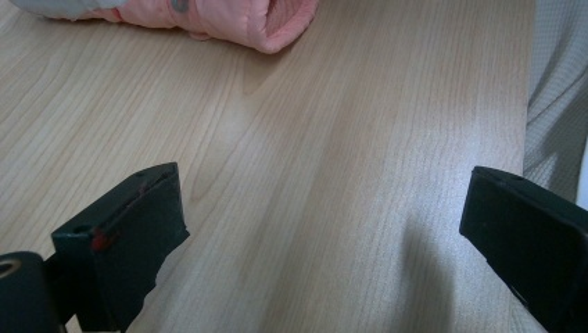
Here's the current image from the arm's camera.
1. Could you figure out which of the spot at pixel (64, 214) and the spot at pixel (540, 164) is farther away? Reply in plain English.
Measured from the camera, the farther of the spot at pixel (64, 214) and the spot at pixel (540, 164) is the spot at pixel (540, 164).
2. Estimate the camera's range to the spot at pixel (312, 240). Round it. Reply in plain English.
The distance from the camera to the spot at pixel (312, 240) comes out to 5 inches.
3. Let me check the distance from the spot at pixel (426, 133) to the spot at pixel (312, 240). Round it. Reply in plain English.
The distance from the spot at pixel (426, 133) to the spot at pixel (312, 240) is 3 inches.
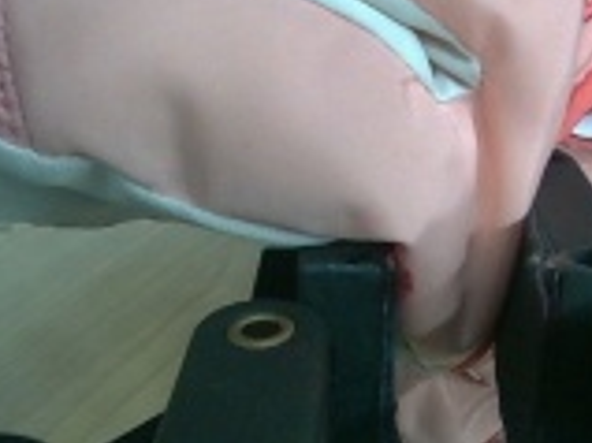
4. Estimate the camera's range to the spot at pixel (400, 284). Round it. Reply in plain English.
The distance from the camera to the spot at pixel (400, 284) comes out to 3 inches.
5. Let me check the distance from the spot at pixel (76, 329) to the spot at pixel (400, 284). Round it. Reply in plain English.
The distance from the spot at pixel (76, 329) to the spot at pixel (400, 284) is 7 inches.
